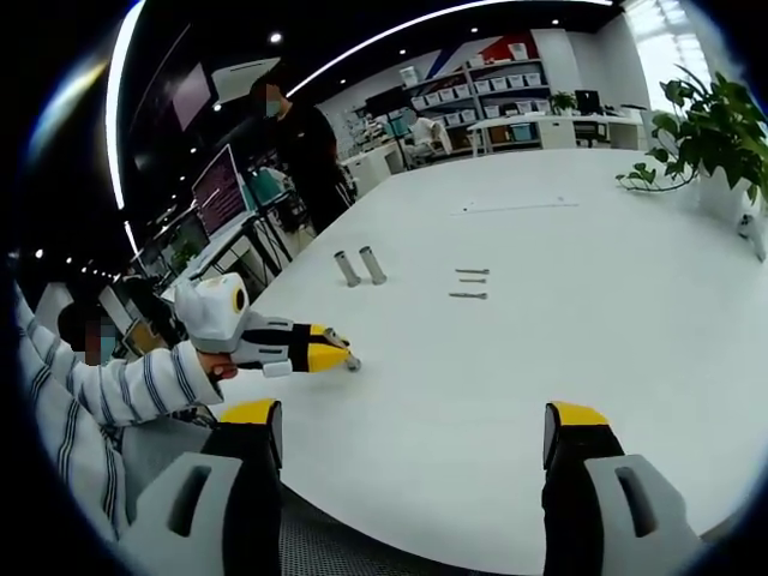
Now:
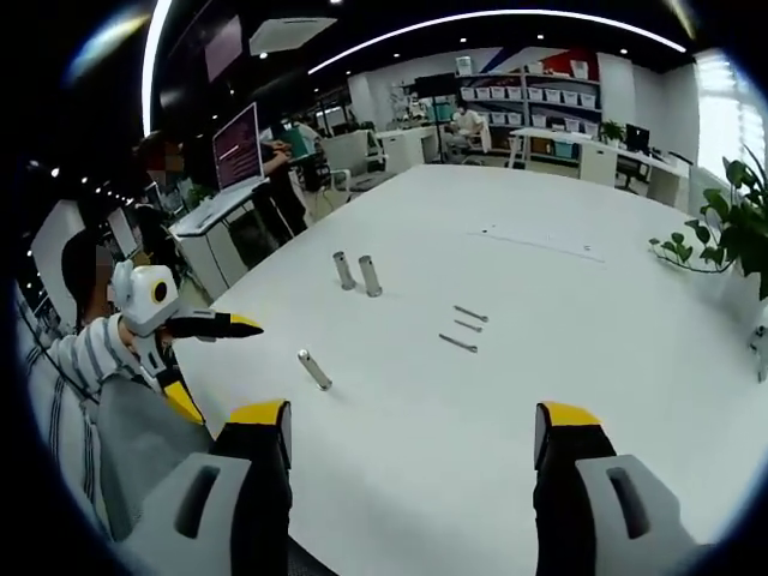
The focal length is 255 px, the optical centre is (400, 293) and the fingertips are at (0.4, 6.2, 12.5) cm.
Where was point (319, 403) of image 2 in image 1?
[349, 387]
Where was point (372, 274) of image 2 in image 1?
[374, 263]
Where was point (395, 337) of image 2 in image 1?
[409, 308]
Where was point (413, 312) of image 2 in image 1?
[419, 284]
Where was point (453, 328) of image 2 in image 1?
[459, 285]
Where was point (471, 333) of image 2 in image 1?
[478, 285]
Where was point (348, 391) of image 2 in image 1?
[375, 367]
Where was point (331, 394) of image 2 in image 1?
[361, 373]
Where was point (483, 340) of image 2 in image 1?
[489, 287]
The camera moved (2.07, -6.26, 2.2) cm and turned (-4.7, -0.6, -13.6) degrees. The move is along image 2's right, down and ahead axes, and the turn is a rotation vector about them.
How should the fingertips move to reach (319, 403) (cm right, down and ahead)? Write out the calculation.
Same point in image 1: (349, 387)
Lens distortion: too large to triangulate
Depth by eye ≈ 26.5 cm
Right of the camera ≈ -9.4 cm
Down from the camera ≈ 12.8 cm
From the fingertips = (right, down, depth) - fingertips = (-9.4, 12.8, 26.5) - (0.4, 6.2, 12.5) = (-9.8, 6.6, 14.0) cm
Is that point where the fingertips would close? no
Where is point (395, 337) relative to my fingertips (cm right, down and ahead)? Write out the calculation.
Same point in image 1: (409, 308)
Lens distortion: small
Without the rotation = (409, 308) rotated by (4.7, 0.6, 13.6) degrees = (410, 289)
Parallax in y = 289 - 337 = -48 px
Pixels from centre = 289 - 293 = -4 px
Depth = (focal length × move down - pixels from centre × move ahead) / parallax = (255 × (-6.26) - (-4) × 2.2) / (-48) = (-1596.3 - (-8.8)) / (-48) = -1587.5 / (-48) = 33.1 cm
Right of the camera = (x - centre x) × depth / focal length = (395 - 400) × 33.1 / 255 = -0.6 cm
Down from the camera = (y - centre y) × depth / focal length = (337 - 293) × 33.1 / 255 = 5.7 cm
From the fingertips = (right, down, depth) - fingertips = (-0.6, 5.7, 33.1) - (0.4, 6.2, 12.5) = (-1.0, -0.5, 20.6) cm
Is that point where the fingertips would close? no
